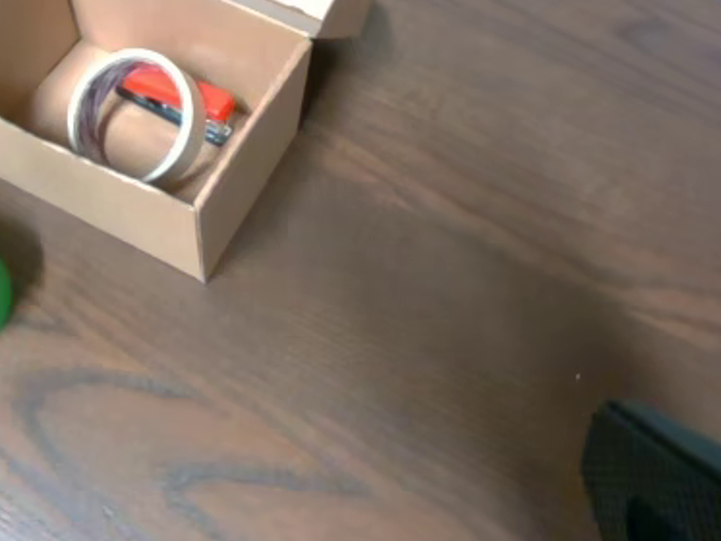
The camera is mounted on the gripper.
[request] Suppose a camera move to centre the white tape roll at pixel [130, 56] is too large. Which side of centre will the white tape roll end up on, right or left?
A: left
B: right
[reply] B
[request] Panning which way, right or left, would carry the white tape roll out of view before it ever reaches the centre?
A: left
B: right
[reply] B
